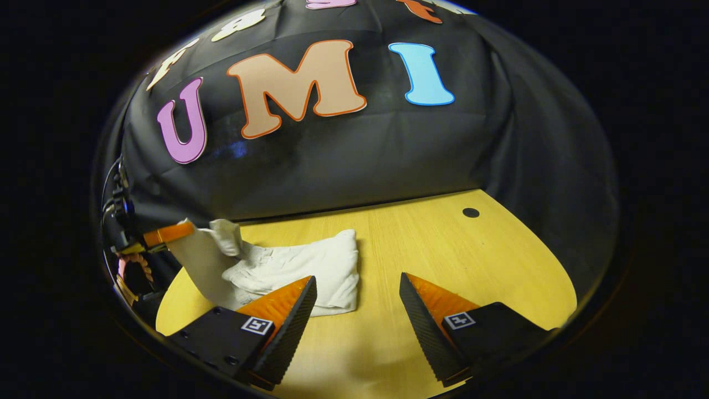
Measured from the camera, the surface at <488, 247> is 35.2cm away.
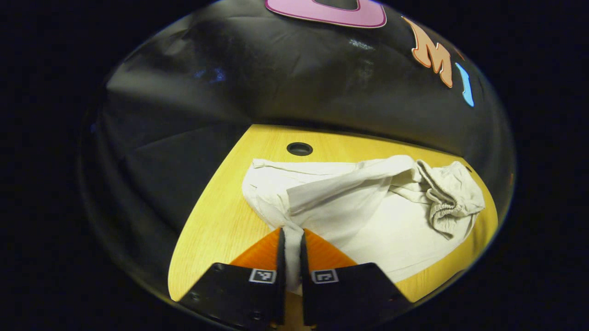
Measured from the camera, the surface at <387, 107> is 31.4cm away.
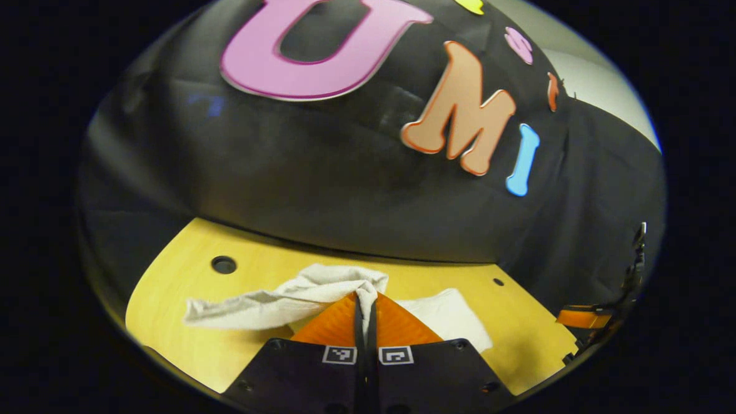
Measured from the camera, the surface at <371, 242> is 48.0cm away.
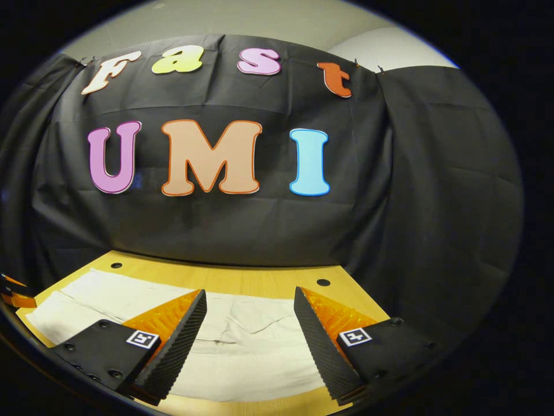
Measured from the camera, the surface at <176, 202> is 58.2cm away.
